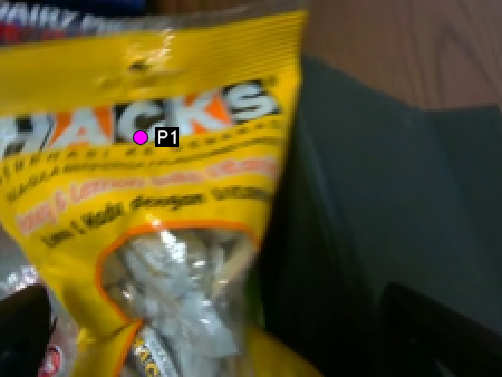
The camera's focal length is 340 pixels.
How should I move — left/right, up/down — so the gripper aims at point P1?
left by 20 millimetres and up by 42 millimetres
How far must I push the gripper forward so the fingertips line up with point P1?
26 millimetres
